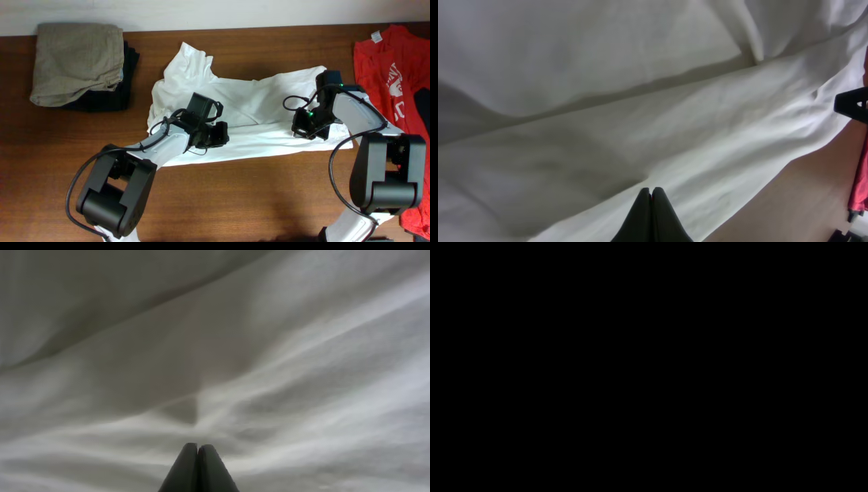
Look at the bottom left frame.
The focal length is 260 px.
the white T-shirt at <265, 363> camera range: 3.9 in.
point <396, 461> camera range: 4.4 in.
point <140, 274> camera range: 3.6 in.
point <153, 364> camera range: 4.3 in.
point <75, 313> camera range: 4.2 in.
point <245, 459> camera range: 5.1 in.
